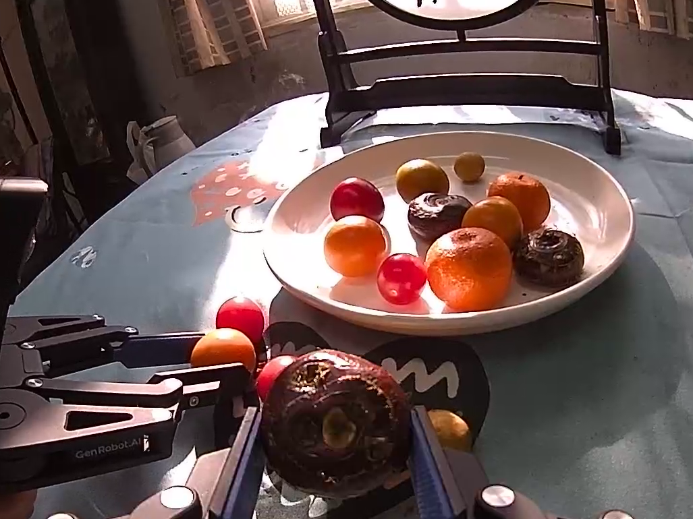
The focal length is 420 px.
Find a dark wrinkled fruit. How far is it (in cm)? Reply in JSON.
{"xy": [335, 414], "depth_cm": 10.8}
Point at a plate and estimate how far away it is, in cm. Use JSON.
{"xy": [590, 203], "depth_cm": 25.5}
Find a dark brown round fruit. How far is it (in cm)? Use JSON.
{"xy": [432, 213], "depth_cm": 25.9}
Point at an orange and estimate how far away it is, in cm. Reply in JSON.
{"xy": [470, 265], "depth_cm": 19.4}
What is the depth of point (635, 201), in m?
0.269
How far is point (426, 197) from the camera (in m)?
0.273
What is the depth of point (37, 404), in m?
0.118
